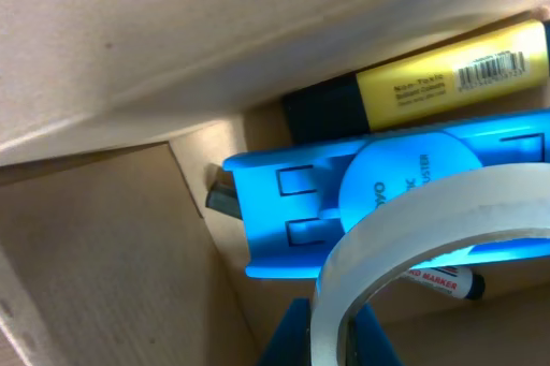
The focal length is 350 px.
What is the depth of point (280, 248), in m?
0.14
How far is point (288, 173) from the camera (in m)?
0.14
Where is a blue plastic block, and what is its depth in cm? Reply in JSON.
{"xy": [313, 187], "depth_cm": 13.6}
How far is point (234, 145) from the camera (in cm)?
16.7
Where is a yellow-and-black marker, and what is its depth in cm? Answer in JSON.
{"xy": [493, 64], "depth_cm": 13.4}
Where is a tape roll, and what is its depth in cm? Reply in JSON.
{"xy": [501, 203], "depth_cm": 5.9}
